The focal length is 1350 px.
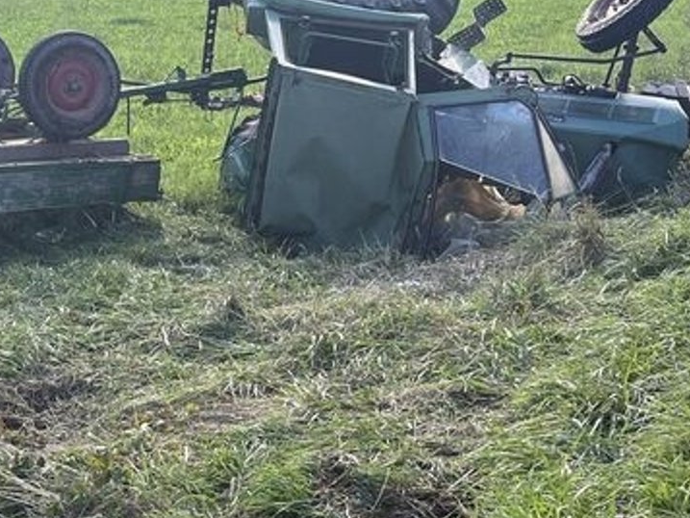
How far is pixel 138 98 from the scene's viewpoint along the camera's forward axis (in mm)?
10402

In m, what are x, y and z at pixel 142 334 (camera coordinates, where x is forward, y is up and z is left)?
(6.25, -0.35, 0.94)

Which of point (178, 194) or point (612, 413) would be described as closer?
point (612, 413)

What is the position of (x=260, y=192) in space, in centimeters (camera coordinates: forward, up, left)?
(831, 41, 52)

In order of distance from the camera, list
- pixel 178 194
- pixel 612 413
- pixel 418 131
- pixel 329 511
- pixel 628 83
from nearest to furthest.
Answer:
pixel 329 511, pixel 612 413, pixel 418 131, pixel 178 194, pixel 628 83

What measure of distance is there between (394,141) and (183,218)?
172cm

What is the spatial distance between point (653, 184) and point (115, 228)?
349cm

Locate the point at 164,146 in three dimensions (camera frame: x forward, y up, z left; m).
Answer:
(11.19, 0.94, 1.51)

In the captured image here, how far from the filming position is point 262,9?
9.59 meters

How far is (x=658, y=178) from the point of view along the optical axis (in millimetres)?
9179

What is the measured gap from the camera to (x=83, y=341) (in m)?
6.11

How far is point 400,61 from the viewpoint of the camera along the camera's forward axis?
358 inches

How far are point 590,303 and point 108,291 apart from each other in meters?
2.39

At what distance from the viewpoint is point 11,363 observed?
564cm

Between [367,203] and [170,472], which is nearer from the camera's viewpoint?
[170,472]

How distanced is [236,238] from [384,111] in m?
1.25

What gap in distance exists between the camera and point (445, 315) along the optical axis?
6152mm

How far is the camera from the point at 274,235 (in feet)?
27.4

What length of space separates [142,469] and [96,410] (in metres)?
0.86

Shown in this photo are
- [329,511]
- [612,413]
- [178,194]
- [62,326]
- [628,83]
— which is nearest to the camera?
[329,511]

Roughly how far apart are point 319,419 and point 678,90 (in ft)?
21.1

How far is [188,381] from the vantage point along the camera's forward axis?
18.2 ft

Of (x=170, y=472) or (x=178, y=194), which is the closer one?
(x=170, y=472)
